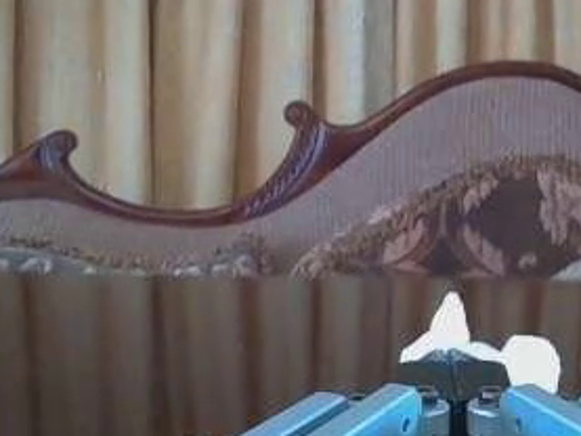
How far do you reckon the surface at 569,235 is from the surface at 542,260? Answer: ~0.08 m
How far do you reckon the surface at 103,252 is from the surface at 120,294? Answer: ~1.18 m
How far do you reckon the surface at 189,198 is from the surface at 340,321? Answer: ~1.97 m
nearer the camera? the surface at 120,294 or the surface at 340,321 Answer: the surface at 340,321
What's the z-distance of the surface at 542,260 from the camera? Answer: ~1.62 m
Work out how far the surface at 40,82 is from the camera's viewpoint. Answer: ~2.55 m
